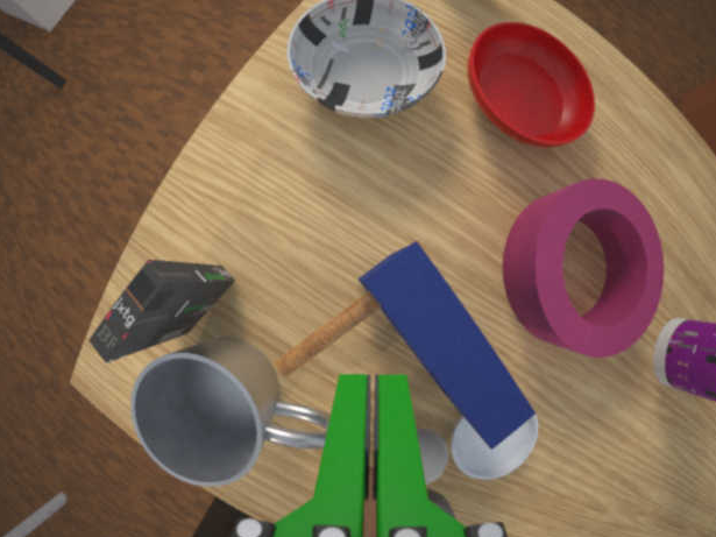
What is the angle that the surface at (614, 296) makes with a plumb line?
0 degrees

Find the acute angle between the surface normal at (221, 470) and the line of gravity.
88 degrees

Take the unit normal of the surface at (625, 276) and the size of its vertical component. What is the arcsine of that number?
0 degrees

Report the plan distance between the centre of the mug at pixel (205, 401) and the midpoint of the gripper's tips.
97 mm

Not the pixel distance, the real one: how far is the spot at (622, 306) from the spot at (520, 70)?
193 mm

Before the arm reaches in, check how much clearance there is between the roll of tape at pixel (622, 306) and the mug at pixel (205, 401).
134 mm

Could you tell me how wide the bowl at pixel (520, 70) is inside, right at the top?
98 mm

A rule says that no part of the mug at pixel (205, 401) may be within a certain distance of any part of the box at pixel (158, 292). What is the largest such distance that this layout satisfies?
9 mm

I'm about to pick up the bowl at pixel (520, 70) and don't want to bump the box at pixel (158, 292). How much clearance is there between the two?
200 mm

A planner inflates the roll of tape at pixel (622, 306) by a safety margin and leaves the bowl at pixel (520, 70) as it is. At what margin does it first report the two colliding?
29 mm

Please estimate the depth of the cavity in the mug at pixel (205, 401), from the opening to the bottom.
63 mm

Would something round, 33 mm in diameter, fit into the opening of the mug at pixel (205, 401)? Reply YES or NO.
YES

